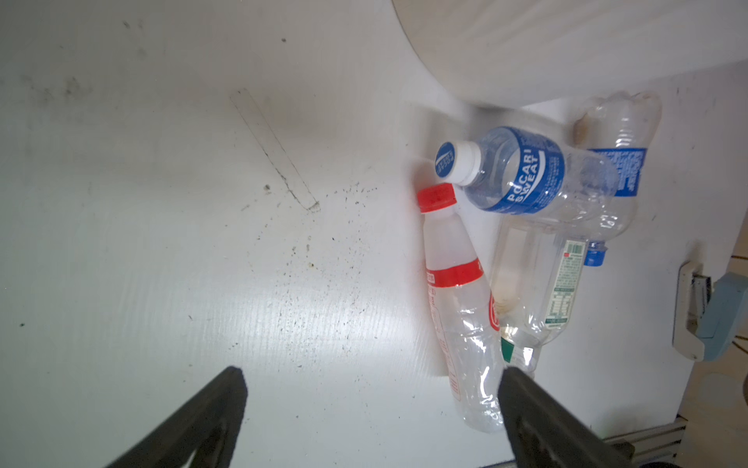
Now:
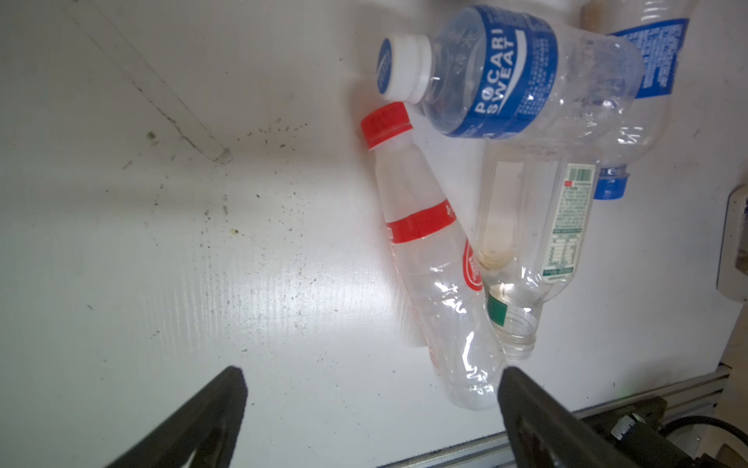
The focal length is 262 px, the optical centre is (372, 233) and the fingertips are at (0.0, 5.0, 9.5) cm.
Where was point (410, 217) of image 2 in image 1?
[451, 268]
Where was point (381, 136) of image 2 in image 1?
[435, 205]
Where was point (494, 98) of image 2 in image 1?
[522, 192]
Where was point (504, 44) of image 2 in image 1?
[531, 160]
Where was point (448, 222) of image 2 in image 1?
[479, 275]
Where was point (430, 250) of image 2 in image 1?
[465, 296]
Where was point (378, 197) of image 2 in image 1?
[422, 248]
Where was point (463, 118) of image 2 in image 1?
[497, 201]
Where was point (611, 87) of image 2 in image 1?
[597, 190]
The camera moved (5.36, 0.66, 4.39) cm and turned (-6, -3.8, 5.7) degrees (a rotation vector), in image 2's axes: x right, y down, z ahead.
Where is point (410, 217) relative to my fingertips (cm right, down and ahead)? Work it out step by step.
Match in image 1: (451, 268)
Lens distortion: small
With the camera's turn undone = (451, 268) rotated by (6, 3.8, -5.7) degrees = (472, 232)
Disparity in x = 472 - 410 = 62 px
Pixels from centre = 472 - 372 = 100 px
Depth = (focal length * move right - pixels from centre * move ahead) / disparity = (262 * 5.36 - 100 * 4.39) / 62 = (1404.32 - 439) / 62 = 965.32 / 62 = 15.6 cm
Right of the camera = (x - centre x) * depth / focal length = (410 - 372) * 15.6 / 262 = 2.3 cm
Down from the camera = (y - centre y) * depth / focal length = (217 - 233) * 15.6 / 262 = -1.0 cm
From the fingertips = (right, down, depth) - fingertips = (2.3, -1.0, 15.6) - (0.0, 5.0, 9.5) = (2.3, -6.0, 6.1) cm
Would the fingertips close on that exact spot? no
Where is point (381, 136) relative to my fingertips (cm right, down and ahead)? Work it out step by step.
Match in image 1: (435, 205)
Lens distortion: small
With the camera's turn undone = (435, 205) rotated by (6, 3.8, -5.7) degrees = (450, 169)
Disparity in x = 450 - 381 = 69 px
Pixels from centre = 450 - 372 = 78 px
Depth = (focal length * move right - pixels from centre * move ahead) / disparity = (262 * 5.36 - 78 * 4.39) / 69 = (1404.32 - 342.42) / 69 = 1061.9 / 69 = 15.4 cm
Right of the camera ≈ 0.5 cm
Down from the camera ≈ -5.3 cm
From the fingertips = (right, down, depth) - fingertips = (0.5, -5.3, 15.4) - (0.0, 5.0, 9.5) = (0.5, -10.3, 5.9) cm
Would the fingertips close on that exact spot? no
